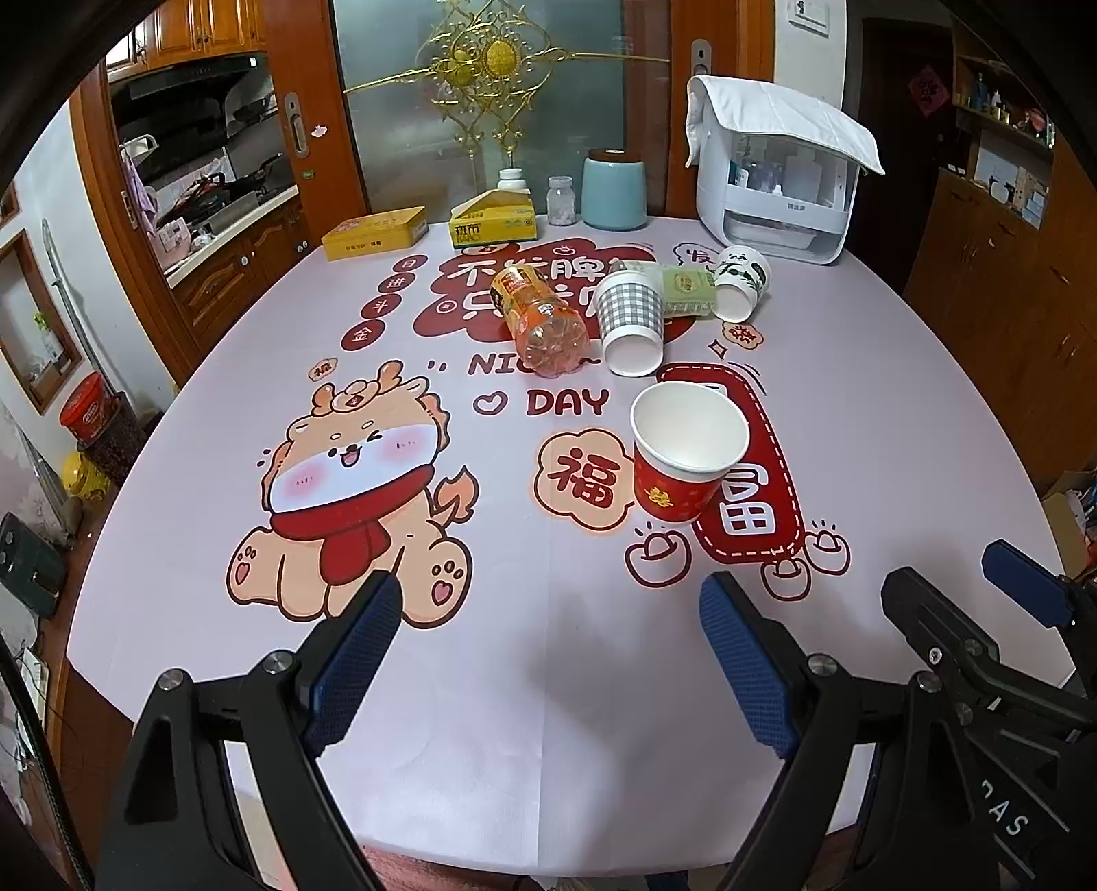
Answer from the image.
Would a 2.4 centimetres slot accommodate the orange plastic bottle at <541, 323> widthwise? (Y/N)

N

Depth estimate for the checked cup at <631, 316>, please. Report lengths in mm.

342

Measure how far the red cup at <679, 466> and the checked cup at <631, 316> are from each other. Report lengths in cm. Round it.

18

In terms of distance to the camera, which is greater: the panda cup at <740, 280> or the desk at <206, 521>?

panda cup

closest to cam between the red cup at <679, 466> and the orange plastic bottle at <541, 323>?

red cup

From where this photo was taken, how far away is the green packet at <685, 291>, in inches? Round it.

16

